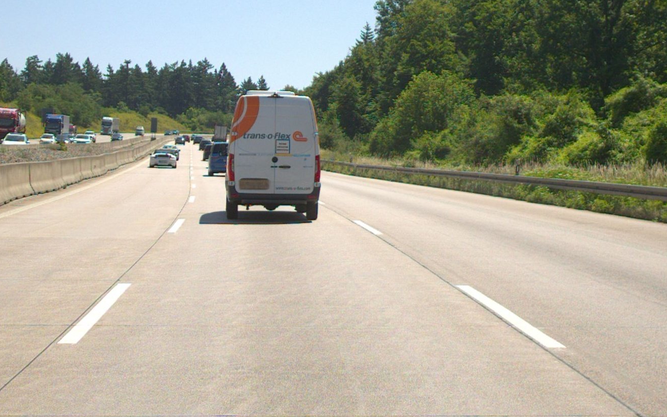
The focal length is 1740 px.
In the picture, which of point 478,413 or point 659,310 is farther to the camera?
point 659,310

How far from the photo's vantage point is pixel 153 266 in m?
22.1

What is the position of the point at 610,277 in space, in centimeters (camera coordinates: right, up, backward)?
(336, -83, -2111)

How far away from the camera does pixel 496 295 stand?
60.4 ft

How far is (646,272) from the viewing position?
72.8 ft

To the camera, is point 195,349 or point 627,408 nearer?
point 627,408

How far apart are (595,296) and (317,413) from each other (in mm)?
8758

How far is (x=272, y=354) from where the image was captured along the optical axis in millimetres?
12902

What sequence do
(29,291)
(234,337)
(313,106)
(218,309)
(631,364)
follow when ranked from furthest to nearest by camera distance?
1. (313,106)
2. (29,291)
3. (218,309)
4. (234,337)
5. (631,364)

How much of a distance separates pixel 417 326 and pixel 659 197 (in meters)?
27.0

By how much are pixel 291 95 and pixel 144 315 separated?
19.1 m

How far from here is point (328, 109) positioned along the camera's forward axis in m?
34.6

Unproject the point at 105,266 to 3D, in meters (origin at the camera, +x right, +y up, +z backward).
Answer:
(-2.90, -0.73, -22.06)

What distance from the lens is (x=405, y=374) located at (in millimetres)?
11985

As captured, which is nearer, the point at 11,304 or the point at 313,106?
the point at 11,304

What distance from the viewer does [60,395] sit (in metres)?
10.7

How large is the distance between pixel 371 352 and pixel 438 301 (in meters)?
4.35

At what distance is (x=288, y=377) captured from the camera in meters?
11.7

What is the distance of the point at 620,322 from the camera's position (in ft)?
51.3

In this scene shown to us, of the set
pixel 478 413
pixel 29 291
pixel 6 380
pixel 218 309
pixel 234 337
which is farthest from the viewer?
pixel 29 291

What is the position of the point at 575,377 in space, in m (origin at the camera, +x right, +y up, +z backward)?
(1.62, -1.13, -11.69)

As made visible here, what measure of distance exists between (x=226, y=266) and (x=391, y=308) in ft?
19.6

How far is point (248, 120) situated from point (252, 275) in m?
14.1
